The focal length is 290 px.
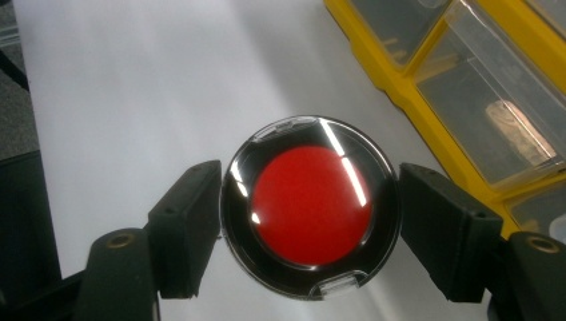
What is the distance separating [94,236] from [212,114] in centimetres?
12.7

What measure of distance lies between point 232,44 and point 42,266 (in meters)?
0.238

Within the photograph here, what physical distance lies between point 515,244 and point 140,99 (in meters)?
0.263

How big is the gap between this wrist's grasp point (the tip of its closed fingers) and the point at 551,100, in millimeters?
144

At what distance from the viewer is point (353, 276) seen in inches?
3.04

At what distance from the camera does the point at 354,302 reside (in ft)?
0.655

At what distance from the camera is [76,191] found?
0.214 m

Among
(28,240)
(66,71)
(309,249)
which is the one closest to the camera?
(309,249)

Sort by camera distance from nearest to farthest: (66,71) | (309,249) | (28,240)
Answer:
1. (309,249)
2. (28,240)
3. (66,71)

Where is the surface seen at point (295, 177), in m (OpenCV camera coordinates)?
(0.004, 0.005, 0.083)

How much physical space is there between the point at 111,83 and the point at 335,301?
0.254 m

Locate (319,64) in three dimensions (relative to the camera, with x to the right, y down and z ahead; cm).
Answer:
(3.6, -9.2, 27.8)

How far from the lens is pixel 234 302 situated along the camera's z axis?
19.4cm

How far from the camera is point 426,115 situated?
23.9 cm

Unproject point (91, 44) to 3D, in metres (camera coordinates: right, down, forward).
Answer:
(-0.176, -0.107, 0.266)

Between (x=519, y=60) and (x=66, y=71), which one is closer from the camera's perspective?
(x=519, y=60)

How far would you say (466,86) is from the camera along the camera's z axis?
20.6 centimetres

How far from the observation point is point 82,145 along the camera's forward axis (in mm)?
229

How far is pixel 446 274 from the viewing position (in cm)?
7.2

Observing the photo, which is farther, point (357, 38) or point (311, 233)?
point (357, 38)

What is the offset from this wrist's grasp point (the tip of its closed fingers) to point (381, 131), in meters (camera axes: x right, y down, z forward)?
(0.078, -0.032, 0.143)

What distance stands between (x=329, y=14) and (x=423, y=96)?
13.7cm

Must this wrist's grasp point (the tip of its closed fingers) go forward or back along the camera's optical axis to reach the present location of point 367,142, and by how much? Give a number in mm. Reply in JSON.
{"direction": "back", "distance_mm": 28}

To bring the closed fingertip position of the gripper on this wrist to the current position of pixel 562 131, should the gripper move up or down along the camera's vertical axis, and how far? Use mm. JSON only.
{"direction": "up", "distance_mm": 22}

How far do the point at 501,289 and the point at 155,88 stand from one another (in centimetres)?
26.4

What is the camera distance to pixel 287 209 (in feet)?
0.266

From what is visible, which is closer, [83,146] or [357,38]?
[83,146]
